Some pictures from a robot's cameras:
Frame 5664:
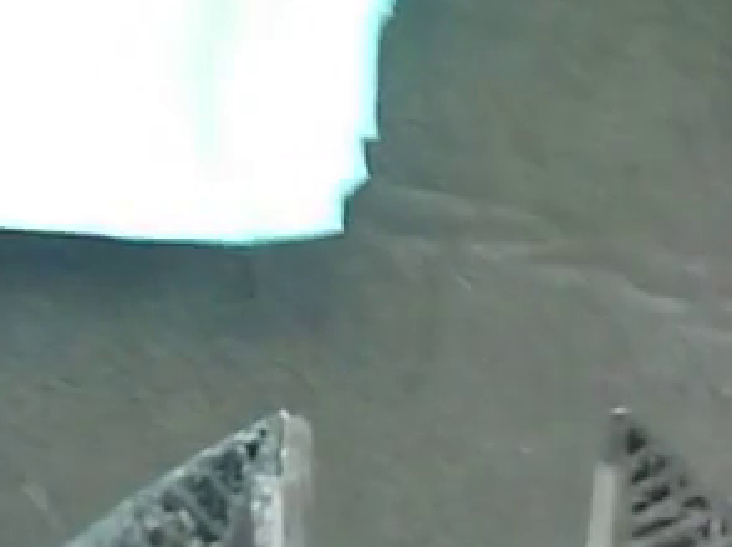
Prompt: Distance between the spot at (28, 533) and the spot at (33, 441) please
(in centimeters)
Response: 2.0 cm

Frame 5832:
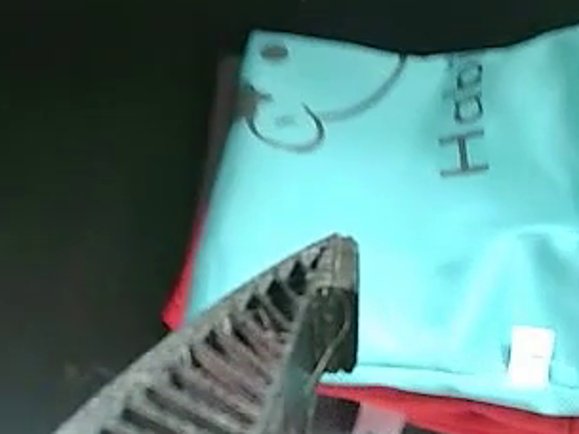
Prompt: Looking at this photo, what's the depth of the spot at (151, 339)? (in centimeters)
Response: 33.7 cm

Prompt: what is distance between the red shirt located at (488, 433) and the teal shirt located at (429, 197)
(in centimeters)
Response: 8.7 cm

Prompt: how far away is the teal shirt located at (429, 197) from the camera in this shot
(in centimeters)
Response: 32.6 cm

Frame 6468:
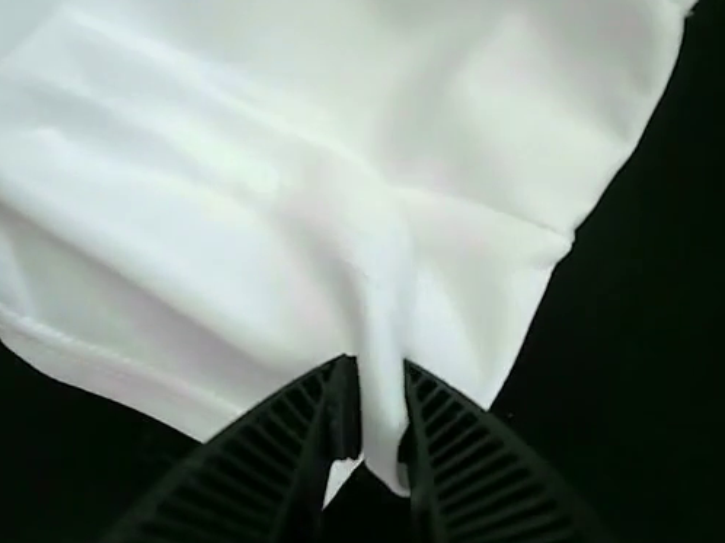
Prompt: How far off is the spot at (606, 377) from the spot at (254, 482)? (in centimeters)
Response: 11.6 cm

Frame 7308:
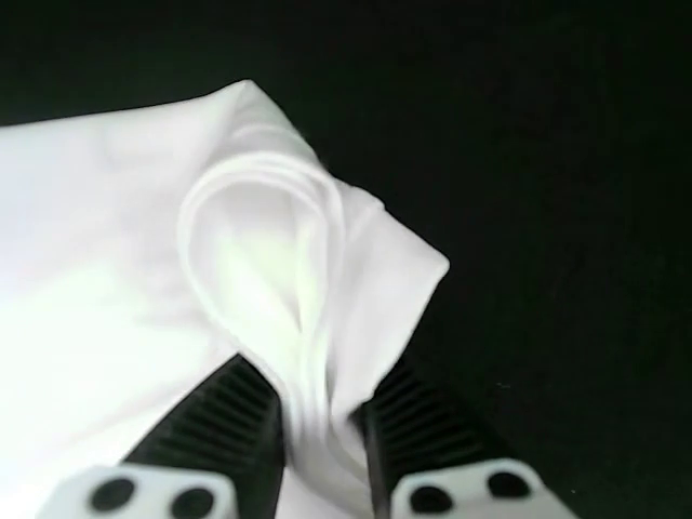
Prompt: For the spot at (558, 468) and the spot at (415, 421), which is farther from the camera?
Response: the spot at (558, 468)

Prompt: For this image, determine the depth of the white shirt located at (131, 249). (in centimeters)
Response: 10.9 cm

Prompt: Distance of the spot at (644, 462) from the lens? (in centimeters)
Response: 12.9 cm

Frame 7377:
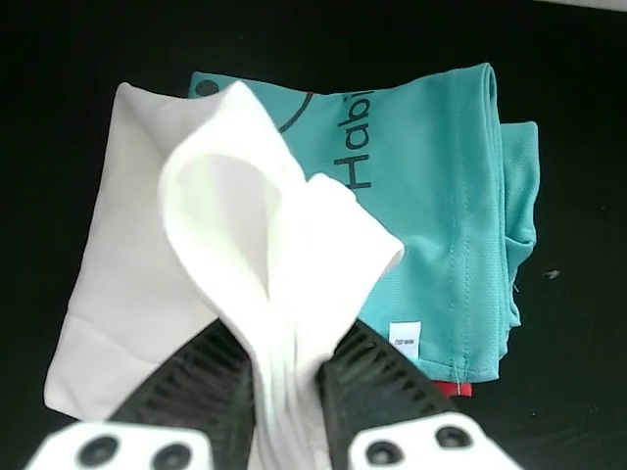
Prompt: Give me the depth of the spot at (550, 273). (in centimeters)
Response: 27.7 cm

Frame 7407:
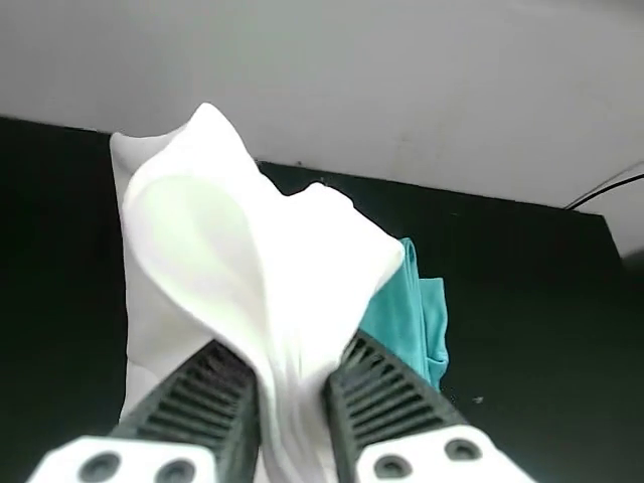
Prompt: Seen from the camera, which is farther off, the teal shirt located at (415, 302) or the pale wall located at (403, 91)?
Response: the pale wall

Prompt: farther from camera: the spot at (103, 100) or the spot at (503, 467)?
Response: the spot at (103, 100)

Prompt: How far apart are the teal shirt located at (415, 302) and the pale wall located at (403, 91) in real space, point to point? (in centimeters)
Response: 15.6 cm

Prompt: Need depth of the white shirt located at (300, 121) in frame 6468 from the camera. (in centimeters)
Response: 16.0 cm

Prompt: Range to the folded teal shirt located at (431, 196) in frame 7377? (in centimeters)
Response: 21.2 cm

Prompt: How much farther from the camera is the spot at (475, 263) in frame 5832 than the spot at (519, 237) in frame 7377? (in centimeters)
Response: 9.7 cm

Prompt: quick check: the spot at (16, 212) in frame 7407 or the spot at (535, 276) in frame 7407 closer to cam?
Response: the spot at (16, 212) in frame 7407

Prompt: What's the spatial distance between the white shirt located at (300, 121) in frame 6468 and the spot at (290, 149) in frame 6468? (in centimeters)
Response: 0.7 cm

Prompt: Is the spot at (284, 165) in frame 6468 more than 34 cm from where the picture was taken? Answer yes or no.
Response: no

